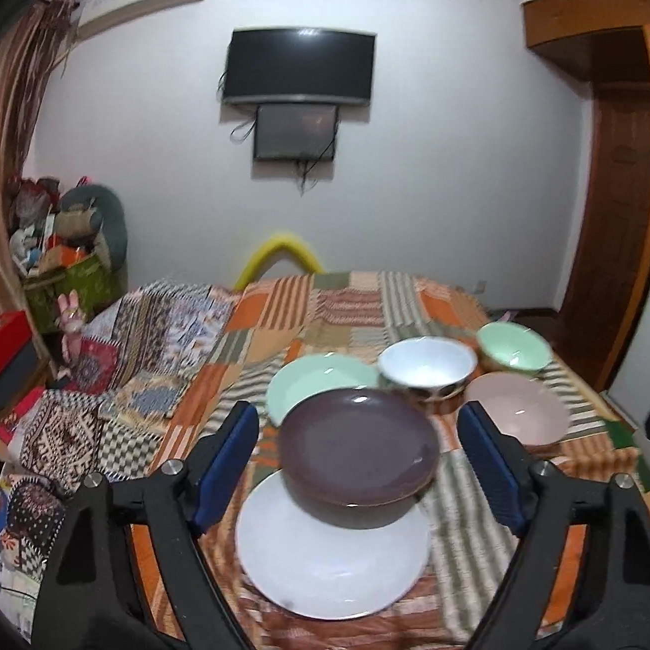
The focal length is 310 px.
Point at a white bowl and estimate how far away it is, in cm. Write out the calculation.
Location: (427, 362)
Edges: (378, 363), (476, 363)
Apparent span = 476 − 378 = 98 px
True span ≈ 14.7 cm
Depth = focal length × true span / apparent span = 310 × 14.7 / 98 = 46.5 cm
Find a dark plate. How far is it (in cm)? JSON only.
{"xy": [349, 445], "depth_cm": 34.1}
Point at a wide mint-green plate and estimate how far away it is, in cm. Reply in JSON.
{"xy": [310, 375], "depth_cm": 48.4}
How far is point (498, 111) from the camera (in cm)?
139.0
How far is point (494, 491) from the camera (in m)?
0.077
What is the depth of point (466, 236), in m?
1.735
